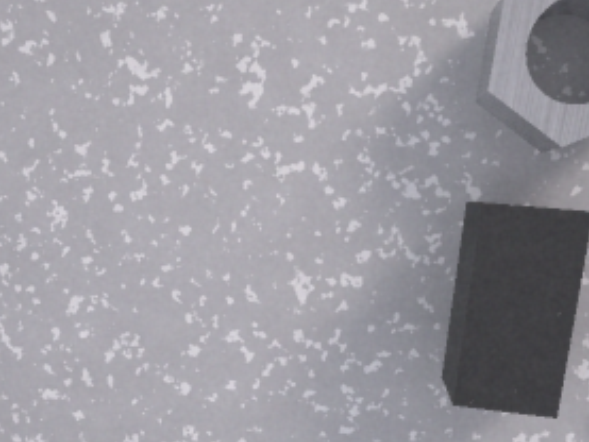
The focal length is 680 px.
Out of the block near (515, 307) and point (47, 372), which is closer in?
The block near (515, 307)
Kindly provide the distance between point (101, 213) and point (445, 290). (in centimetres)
10 cm
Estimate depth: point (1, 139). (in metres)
0.21 m
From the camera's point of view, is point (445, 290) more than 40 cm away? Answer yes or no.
No
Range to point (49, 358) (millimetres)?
207 mm
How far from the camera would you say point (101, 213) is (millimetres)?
204 mm
